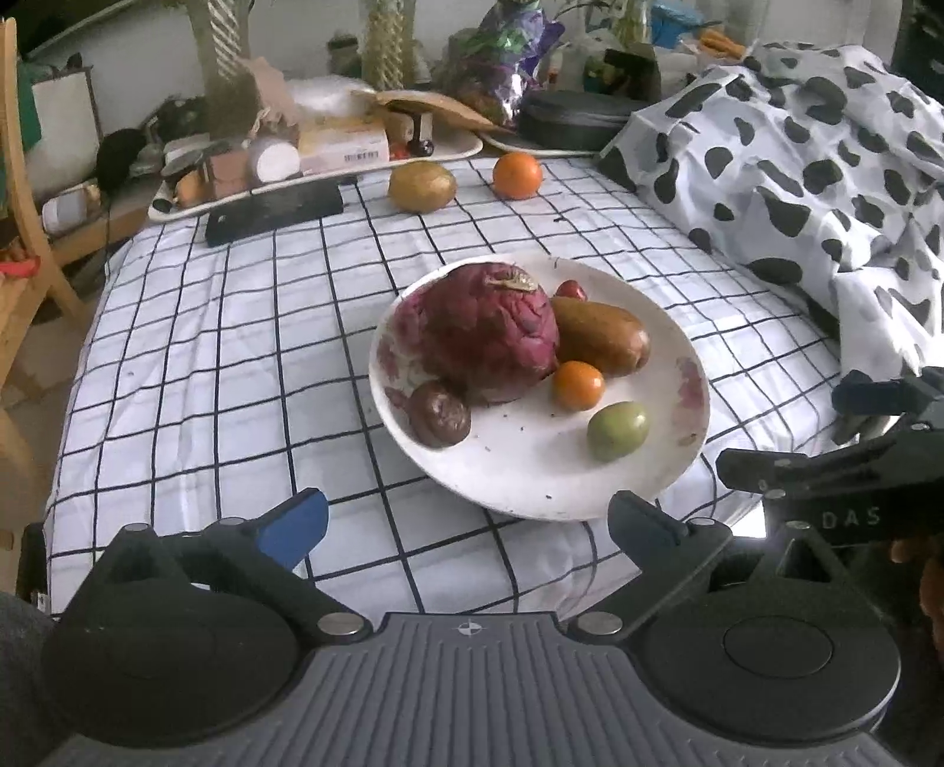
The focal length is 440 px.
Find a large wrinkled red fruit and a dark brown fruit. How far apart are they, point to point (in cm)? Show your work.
Large wrinkled red fruit: at (483, 328), depth ≈ 20.9 cm
Dark brown fruit: at (441, 419), depth ≈ 21.9 cm
Difference in the image plane ≈ 4.8 cm
Depth difference = 21.9 − 20.9 = 1.0 cm
Total distance = √(difference in the image plane² + depth difference²) = √(4.8² + 1.0²) = 4.9 cm
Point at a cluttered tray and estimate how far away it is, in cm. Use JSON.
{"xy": [454, 142], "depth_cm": 51.6}
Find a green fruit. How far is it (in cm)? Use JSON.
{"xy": [618, 429], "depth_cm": 22.3}
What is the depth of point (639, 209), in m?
0.444
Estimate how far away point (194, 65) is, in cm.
67.5
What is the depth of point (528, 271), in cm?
31.1
